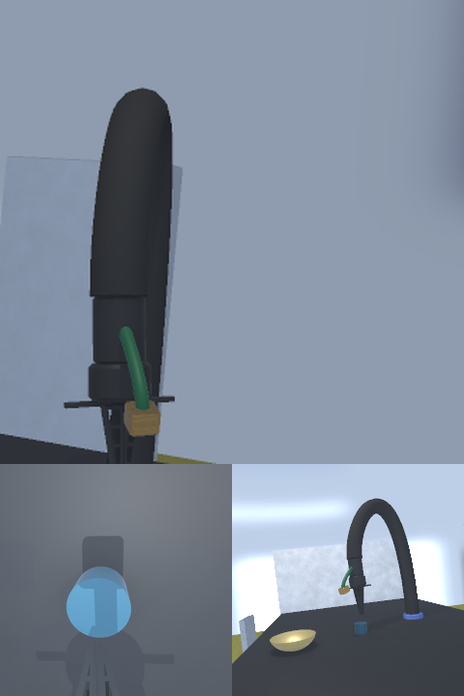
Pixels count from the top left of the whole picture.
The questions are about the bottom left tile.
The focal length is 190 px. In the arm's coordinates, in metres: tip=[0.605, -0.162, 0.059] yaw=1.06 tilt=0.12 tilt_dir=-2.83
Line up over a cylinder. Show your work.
Cylinder: pixel (99, 603)
Spot straight below the gripper: (99, 627)
Offset right in the image ≈ 0.000 m
Offset up in the image ≈ 0.020 m
Image right, in the arm's axes = (cos(yaw), sin(yaw)) = (cos(1.06), sin(1.06)) = (0.489, 0.872)
Image up, in the arm's axes = (-sin(yaw), cos(yaw)) = (-0.872, 0.489)
Move = offset right × image right + offset up × image up = 0.000 × (0.489, 0.872) + 0.020 × (-0.872, 0.489) = (-0.017, 0.010) m
Target = tip + move = (0.605, -0.162) + (-0.017, 0.010) = (0.588, -0.152) m
Distance to move = √((-0.017)² + 0.010²) = 0.01972 m
Already lined up (within 0.02 m)? 0.01972 < 0.02, so yes
